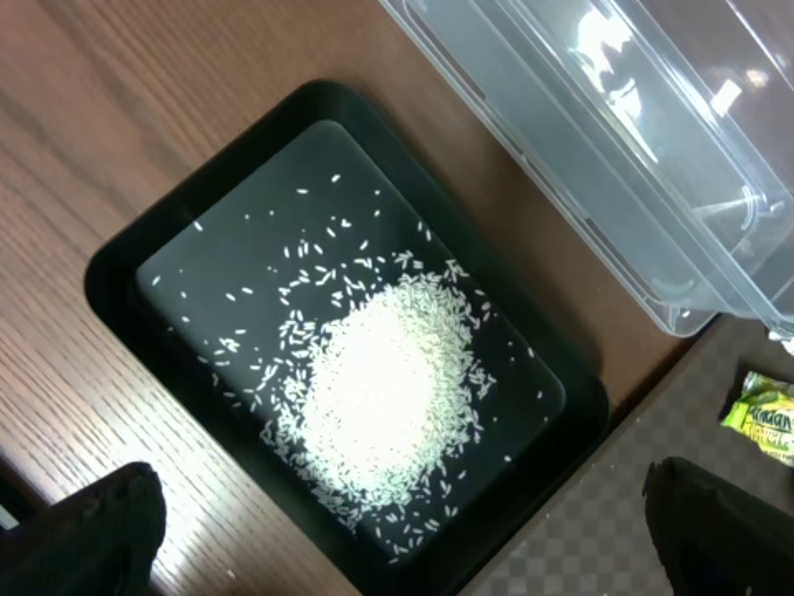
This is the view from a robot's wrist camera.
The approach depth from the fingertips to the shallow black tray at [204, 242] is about 24 cm.
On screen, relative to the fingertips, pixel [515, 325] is higher.
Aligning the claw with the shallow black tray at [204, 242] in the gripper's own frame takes 12 cm left and 4 cm down.
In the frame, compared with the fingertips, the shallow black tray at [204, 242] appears higher.
